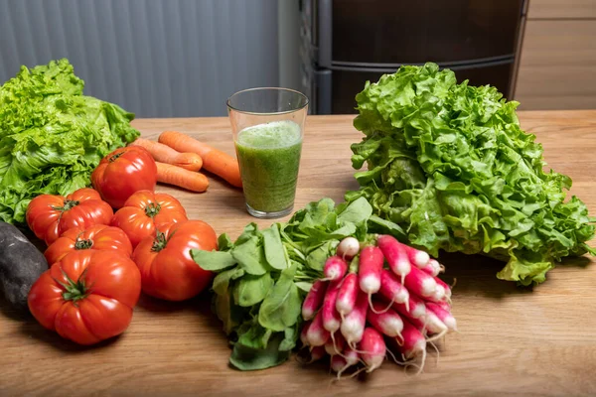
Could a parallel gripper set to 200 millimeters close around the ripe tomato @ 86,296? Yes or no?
yes
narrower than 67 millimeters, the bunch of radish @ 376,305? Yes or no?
no
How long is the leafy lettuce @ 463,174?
260 millimeters
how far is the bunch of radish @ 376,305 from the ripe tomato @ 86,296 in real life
241 millimeters
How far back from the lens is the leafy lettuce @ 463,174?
755 millimeters
